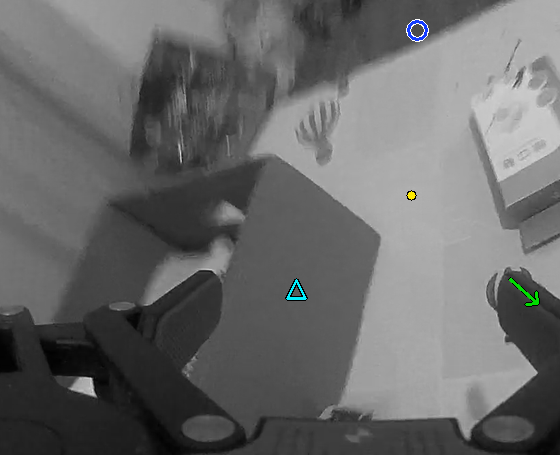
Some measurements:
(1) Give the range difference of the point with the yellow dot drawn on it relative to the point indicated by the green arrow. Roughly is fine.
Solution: About 330 mm.
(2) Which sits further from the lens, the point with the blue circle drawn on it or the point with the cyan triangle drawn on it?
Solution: Looks like the point with the blue circle drawn on it.
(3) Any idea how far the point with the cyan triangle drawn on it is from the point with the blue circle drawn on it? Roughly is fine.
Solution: Close to 1196 mm.
